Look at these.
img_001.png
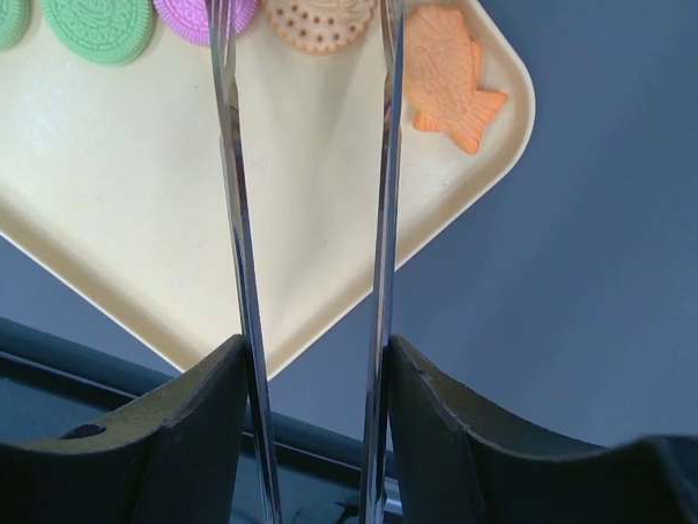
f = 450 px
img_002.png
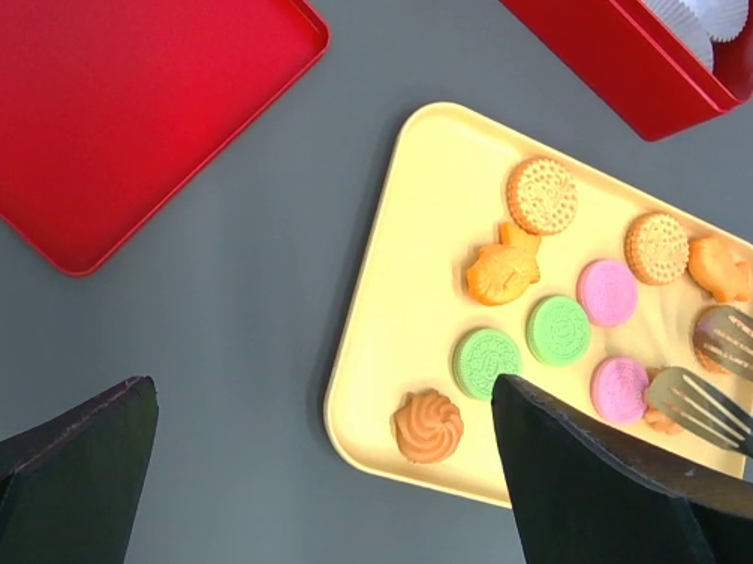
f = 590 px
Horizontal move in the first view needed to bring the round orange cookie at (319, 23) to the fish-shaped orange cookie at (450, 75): right.
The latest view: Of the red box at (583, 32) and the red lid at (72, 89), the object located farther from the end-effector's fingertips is the red box.
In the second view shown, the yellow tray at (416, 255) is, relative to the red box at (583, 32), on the left.
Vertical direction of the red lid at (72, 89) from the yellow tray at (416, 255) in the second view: up
